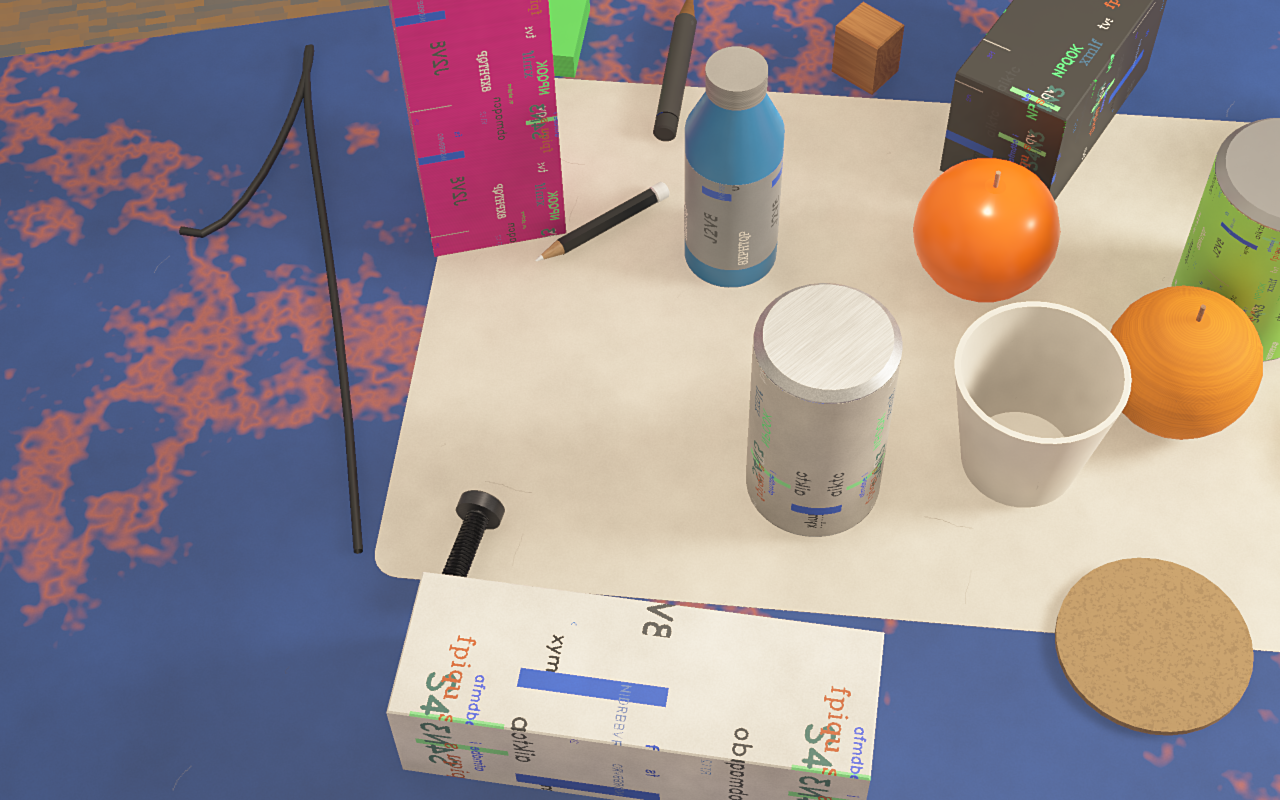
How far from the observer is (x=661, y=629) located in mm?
818

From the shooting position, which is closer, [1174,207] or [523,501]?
[523,501]

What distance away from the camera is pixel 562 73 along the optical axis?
1.090 m

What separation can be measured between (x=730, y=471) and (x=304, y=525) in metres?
0.211

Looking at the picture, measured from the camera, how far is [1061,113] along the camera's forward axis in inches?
37.96

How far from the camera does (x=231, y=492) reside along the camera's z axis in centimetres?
93.4

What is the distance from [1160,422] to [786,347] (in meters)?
0.206

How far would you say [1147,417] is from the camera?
2.985ft

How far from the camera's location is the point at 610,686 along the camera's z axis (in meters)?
0.803

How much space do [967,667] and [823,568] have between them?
83mm

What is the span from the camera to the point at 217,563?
0.911 meters

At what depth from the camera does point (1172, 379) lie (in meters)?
0.892

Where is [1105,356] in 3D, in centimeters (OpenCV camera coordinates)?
(22.0, -2.1, 89.1)

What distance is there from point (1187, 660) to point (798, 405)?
222 millimetres

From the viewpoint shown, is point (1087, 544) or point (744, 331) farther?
point (744, 331)

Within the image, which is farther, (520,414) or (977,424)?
(520,414)

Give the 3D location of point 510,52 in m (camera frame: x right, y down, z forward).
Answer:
(-0.062, -0.167, 0.906)
